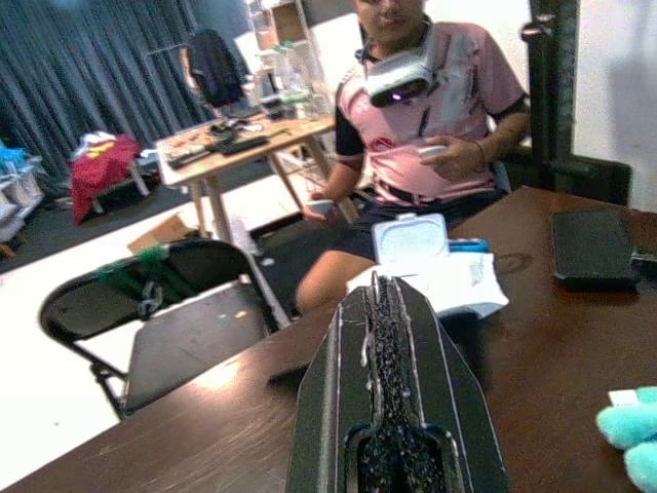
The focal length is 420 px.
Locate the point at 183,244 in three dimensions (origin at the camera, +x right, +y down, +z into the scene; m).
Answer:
(-0.292, -0.003, 0.801)

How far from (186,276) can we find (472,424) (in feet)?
2.776

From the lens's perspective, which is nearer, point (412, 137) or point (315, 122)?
point (412, 137)

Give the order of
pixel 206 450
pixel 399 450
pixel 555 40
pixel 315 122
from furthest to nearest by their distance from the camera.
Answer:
pixel 315 122, pixel 555 40, pixel 206 450, pixel 399 450

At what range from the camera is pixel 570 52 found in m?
0.865

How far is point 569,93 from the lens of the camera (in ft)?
2.963

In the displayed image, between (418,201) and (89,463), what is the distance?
809mm

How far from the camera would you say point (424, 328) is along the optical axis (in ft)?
0.269

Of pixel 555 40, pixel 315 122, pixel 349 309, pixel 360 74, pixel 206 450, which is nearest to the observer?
pixel 349 309

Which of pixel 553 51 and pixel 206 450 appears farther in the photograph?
pixel 553 51

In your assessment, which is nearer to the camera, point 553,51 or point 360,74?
point 553,51

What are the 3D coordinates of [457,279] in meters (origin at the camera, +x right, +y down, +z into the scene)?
(0.134, 0.037, 0.453)

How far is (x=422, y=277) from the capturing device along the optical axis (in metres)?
0.471

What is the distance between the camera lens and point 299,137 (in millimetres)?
1286

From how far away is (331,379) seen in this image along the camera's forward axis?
0.076 metres

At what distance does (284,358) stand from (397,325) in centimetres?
40.5

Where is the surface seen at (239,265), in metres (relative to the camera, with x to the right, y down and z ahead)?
(-0.202, 0.041, 0.886)

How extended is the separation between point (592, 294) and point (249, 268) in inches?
25.94

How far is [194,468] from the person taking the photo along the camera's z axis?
1.218ft

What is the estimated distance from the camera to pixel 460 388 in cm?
7.0

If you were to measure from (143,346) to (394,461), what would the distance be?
1.146 m

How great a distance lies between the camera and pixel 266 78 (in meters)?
1.595

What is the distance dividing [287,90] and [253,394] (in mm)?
1267
